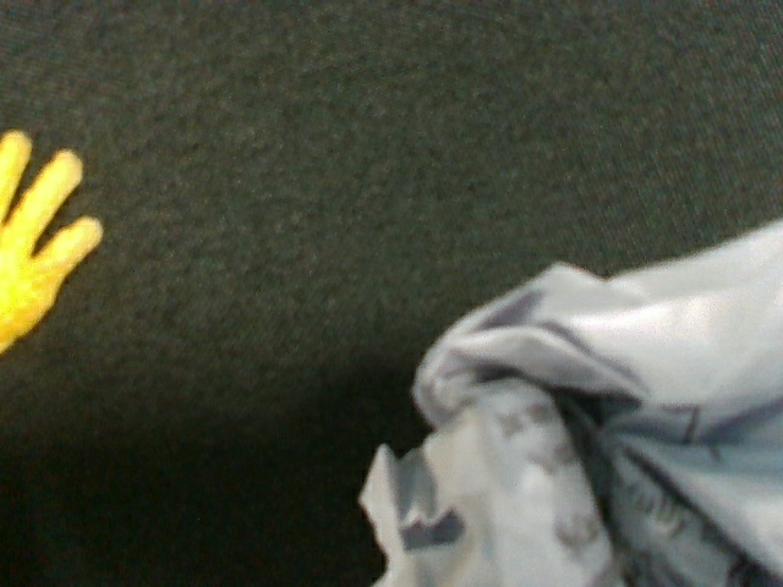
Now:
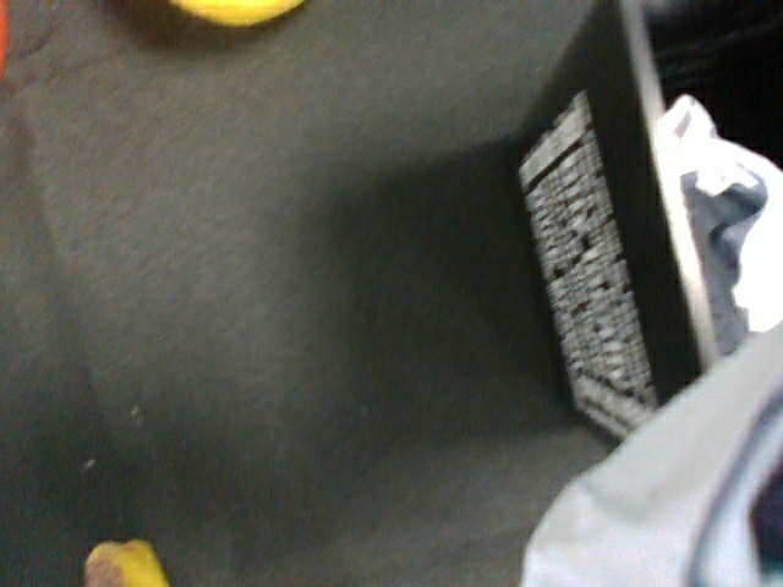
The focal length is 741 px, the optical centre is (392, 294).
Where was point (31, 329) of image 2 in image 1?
out of view
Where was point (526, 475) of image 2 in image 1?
out of view
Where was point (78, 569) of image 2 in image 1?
out of view
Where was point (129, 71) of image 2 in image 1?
out of view
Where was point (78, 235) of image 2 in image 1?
out of view
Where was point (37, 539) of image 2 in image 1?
out of view
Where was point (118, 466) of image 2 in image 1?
out of view
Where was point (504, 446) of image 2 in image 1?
out of view
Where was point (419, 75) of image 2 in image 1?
out of view
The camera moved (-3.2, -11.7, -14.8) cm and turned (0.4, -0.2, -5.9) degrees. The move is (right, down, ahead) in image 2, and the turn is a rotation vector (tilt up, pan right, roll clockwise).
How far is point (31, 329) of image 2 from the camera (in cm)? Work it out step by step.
In image 1: out of view, so can't triangulate
Depth: about 23.8 cm
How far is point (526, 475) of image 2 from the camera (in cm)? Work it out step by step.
In image 1: out of view, so can't triangulate
Depth: about 23.5 cm
